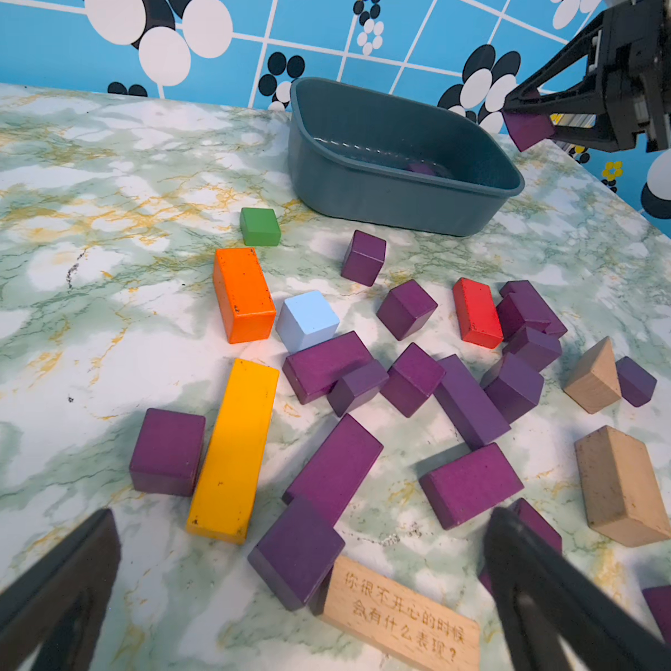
Which side edge of the frame is the purple cube at <166, 459> closest to: right or left? Return JSON.
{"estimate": "left"}
If this photo were flipped upside down, would the purple cube at <166, 459> appear above the orange block at <248, 311>? Return JSON.
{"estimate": "yes"}
Which side border of the image, right or left, has more space between it and the purple cube at <166, 459>? Return JSON.
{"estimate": "right"}
